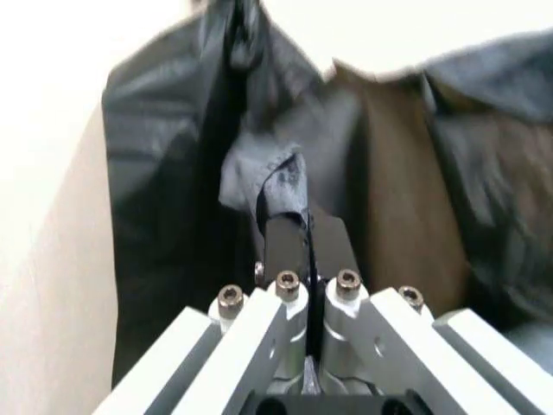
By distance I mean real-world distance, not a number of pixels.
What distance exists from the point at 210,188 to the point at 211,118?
0.053 m

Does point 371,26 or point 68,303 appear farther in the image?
point 371,26

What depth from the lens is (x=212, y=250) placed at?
29.7 cm

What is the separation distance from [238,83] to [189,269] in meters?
0.158

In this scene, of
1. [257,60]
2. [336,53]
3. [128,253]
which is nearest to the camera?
[128,253]

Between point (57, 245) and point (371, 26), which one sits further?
point (371, 26)

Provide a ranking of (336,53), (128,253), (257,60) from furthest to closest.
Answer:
(336,53)
(257,60)
(128,253)

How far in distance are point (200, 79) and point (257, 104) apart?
2.58 inches

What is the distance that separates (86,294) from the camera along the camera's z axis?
0.298m

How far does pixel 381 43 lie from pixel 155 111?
15.75 inches

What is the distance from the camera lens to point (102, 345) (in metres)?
0.311

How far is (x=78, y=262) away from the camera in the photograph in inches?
11.43

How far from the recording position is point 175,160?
0.862ft

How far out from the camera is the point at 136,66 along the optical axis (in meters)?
0.253

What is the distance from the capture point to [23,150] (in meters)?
0.259

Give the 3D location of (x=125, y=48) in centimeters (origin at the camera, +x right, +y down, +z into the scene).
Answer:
(-15.5, -12.6, 29.1)

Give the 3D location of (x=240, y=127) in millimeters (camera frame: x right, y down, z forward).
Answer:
(-37, -69, 312)

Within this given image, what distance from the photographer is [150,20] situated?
29.9 cm

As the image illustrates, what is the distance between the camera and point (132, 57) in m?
0.259

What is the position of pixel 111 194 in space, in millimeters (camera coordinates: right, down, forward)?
(-135, -10, 234)

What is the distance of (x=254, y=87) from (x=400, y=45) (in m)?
0.338

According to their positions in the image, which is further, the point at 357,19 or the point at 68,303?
the point at 357,19

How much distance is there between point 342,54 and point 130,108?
1.078 feet
